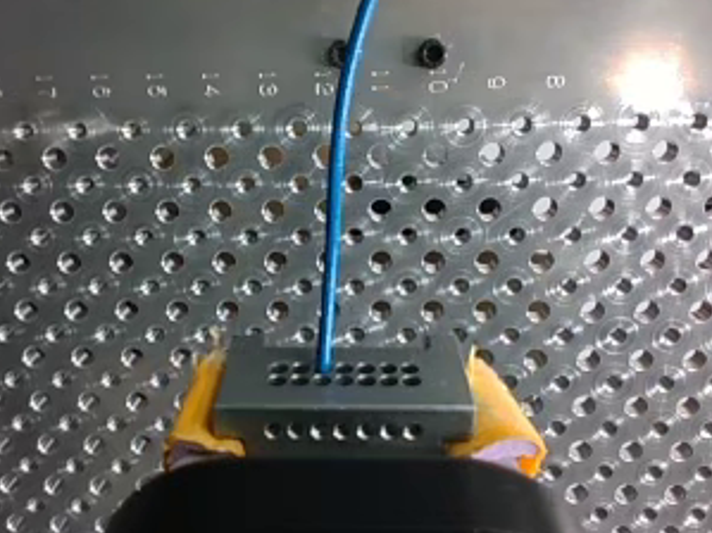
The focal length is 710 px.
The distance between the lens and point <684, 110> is 25.5 cm.
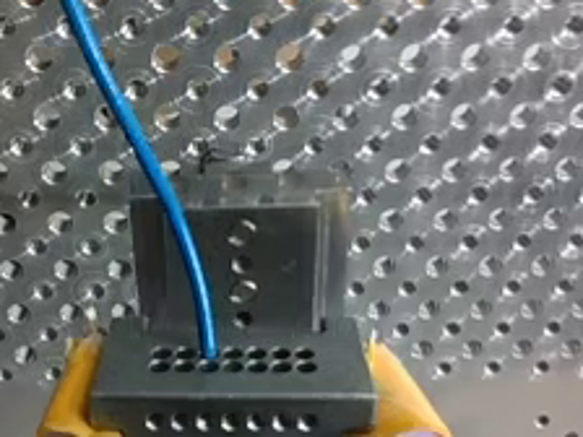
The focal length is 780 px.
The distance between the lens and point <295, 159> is 27.5 cm.
